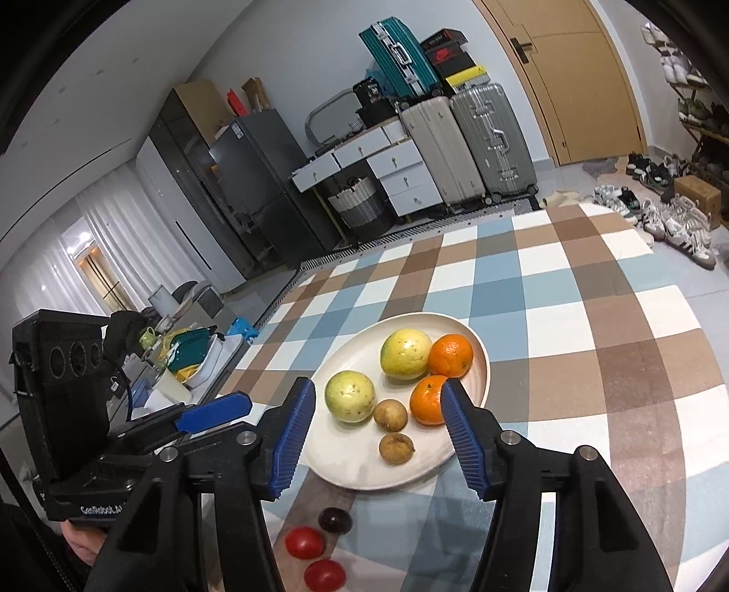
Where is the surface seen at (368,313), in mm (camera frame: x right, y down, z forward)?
(-13, -2, 422)

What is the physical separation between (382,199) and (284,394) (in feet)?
6.441

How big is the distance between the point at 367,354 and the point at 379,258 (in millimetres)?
284

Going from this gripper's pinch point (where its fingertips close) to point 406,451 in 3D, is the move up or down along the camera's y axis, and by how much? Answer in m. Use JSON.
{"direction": "down", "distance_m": 0.070}

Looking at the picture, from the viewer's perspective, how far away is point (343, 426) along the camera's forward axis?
0.270 m

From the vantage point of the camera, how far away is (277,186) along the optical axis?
6.530 feet

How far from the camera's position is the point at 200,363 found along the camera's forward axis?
30.97 inches

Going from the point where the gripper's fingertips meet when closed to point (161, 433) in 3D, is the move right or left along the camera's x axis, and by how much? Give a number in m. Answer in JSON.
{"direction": "left", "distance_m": 0.150}

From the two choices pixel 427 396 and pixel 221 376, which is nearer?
pixel 427 396

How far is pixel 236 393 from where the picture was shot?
18.3cm

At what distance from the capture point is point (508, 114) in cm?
118.5

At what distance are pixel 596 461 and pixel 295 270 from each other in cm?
270.8

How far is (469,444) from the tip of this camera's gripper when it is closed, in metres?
0.056

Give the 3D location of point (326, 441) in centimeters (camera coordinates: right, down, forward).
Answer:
(-5.2, 12.7, 25.8)

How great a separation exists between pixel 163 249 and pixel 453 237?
149.88 inches

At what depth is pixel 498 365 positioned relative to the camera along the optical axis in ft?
0.792

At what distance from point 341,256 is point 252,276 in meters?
1.480

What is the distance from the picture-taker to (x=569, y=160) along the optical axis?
1534 millimetres

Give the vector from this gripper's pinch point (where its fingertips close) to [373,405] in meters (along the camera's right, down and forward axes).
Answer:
(-0.005, 0.048, 0.125)

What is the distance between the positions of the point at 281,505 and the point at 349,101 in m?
2.431

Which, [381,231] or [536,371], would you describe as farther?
[381,231]

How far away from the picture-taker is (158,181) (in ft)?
7.736

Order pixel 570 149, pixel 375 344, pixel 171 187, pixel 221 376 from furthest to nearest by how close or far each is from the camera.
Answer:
pixel 171 187 → pixel 570 149 → pixel 221 376 → pixel 375 344

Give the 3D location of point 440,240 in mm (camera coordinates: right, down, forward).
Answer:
(116, -138, 494)

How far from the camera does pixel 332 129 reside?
76.75 inches

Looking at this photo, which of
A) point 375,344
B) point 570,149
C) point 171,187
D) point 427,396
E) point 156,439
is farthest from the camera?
point 171,187

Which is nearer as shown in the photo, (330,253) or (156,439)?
(156,439)
